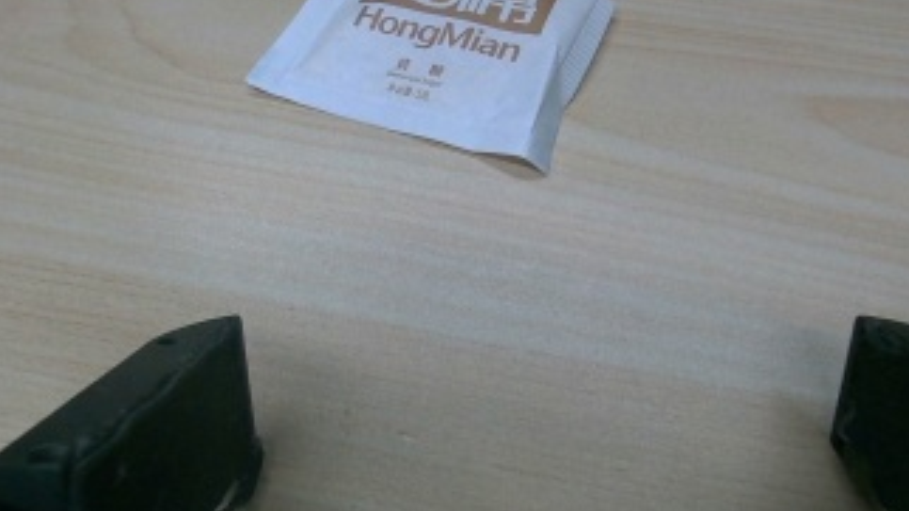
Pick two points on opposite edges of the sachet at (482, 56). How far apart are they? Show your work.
Actual size ≈ 6.6 cm
Opposite edges: (304, 8), (579, 83)
Apparent size = √((579 - 304)² + (83 - 8)²) = 285 px
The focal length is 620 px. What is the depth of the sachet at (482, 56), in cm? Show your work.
Depth = focal length · actual size / apparent size = 620 · 6.6 / 285 = 14.4 cm
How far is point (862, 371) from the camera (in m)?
0.078
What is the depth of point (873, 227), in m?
0.113
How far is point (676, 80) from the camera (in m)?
0.130
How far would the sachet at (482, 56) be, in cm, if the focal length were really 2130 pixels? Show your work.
Depth = focal length · actual size / apparent size = 2130 · 6.6 / 285 = 49.3 cm
